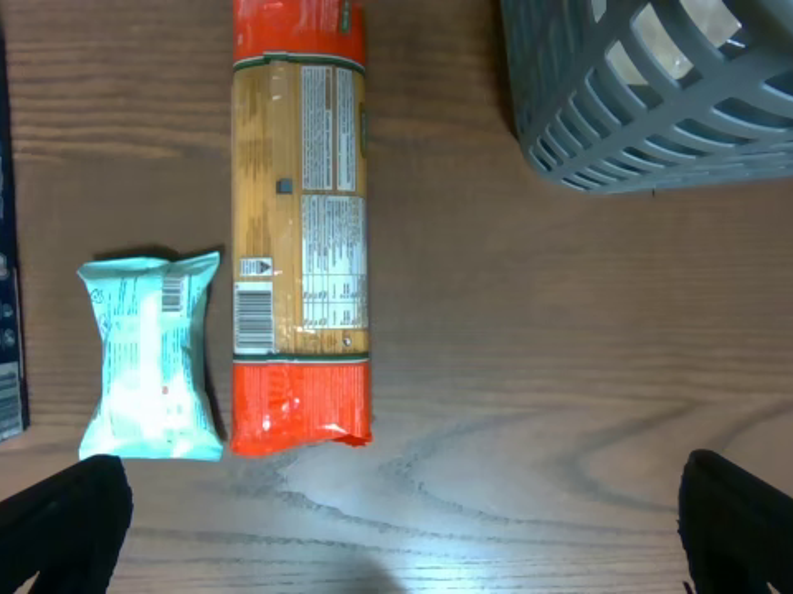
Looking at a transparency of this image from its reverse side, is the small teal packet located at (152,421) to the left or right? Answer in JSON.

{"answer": "right"}

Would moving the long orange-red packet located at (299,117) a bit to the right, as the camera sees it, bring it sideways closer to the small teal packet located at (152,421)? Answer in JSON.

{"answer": "no"}

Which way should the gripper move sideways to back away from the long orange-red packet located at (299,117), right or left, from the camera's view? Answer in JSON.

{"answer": "right"}

